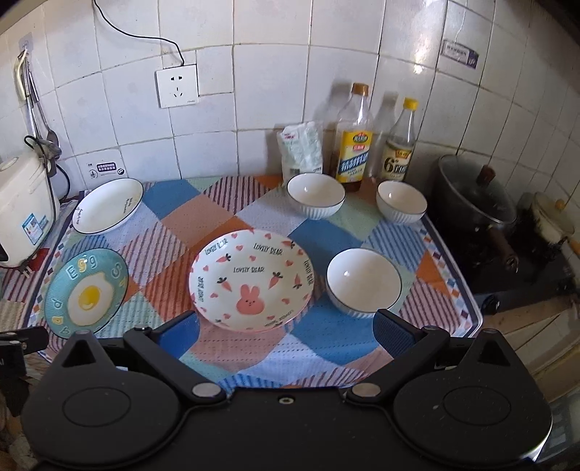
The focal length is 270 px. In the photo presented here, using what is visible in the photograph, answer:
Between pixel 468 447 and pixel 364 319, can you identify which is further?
pixel 364 319

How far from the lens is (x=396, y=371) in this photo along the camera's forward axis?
64 mm

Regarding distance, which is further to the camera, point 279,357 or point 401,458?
point 279,357

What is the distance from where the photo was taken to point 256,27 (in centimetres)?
38.3

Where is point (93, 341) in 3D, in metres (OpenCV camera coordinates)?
(-0.065, 0.030, 0.069)

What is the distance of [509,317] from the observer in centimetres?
54.8

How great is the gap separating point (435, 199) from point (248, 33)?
0.566m

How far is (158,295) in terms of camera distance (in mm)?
415

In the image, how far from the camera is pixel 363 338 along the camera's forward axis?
38.3 cm

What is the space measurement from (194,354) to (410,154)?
1.968 ft

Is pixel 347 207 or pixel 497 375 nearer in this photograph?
pixel 497 375

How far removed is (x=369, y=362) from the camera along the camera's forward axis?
39.8 centimetres

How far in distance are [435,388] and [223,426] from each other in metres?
0.050

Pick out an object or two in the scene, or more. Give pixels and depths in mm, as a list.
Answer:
- lidded dark pot (475, 198): 492 mm
- white packet (301, 149): 564 mm

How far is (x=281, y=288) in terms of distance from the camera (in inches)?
16.95

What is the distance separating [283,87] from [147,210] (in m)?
0.407

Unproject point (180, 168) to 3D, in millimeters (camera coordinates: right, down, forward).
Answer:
(-264, -207, 612)

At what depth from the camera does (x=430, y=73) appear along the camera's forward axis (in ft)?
1.495
